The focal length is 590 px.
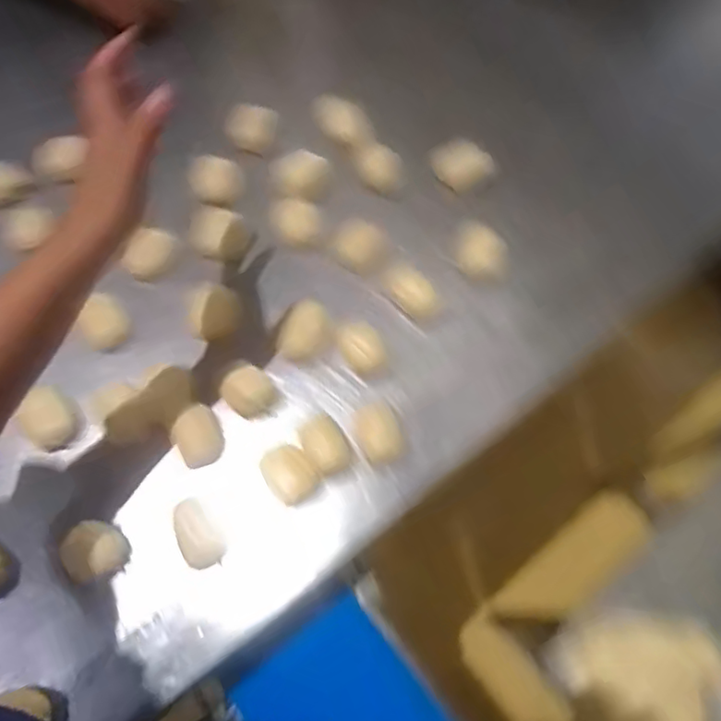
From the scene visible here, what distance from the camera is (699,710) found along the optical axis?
1.349 ft

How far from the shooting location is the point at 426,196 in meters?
0.690

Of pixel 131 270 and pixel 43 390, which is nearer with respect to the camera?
pixel 43 390

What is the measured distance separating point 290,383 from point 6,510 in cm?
28.4

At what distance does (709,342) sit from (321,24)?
111.9 centimetres

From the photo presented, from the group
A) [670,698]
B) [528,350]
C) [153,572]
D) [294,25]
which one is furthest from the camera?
[294,25]

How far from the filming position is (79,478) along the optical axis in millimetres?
581

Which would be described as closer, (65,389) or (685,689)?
(685,689)

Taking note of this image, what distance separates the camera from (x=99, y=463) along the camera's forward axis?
587 mm

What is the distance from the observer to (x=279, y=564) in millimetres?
575

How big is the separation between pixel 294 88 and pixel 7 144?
431mm

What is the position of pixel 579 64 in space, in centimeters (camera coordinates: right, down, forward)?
(42.4, -57.5, 112.1)

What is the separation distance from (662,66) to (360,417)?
1227 mm

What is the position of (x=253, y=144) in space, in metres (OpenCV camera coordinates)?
(-0.131, -0.265, 0.725)

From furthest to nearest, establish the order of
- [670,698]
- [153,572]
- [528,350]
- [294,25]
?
[294,25], [528,350], [153,572], [670,698]

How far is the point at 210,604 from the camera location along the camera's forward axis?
0.556 meters

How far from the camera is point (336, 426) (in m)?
0.605

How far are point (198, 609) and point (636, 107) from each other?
4.739 ft

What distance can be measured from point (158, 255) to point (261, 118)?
0.680 feet

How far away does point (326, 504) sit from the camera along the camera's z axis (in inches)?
22.98

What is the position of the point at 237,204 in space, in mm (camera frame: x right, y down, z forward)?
(-141, -179, 681)

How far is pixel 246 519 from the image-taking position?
0.589 m

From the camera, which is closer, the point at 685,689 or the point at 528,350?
the point at 685,689
